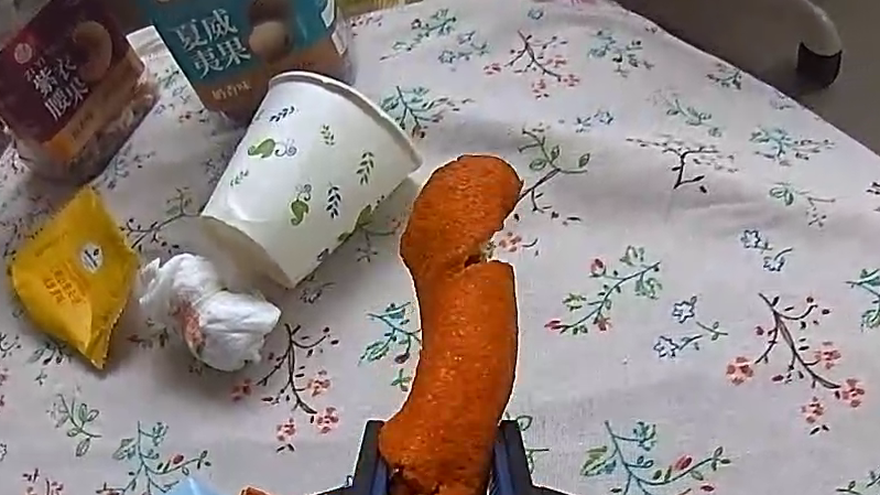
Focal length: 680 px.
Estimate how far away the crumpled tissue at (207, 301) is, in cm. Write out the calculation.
Real size: about 3.5 cm
Opposite edges: (183, 346), (221, 276)
Size in pixels = sqrt((221 - 183)^2 + (346 - 276)^2) = 80 px
Depth = focal length * real size / size in pixels = 680 * 3.5 / 80 = 29.8 cm
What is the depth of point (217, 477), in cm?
26.0
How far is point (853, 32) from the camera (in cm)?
71.5
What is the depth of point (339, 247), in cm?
31.9
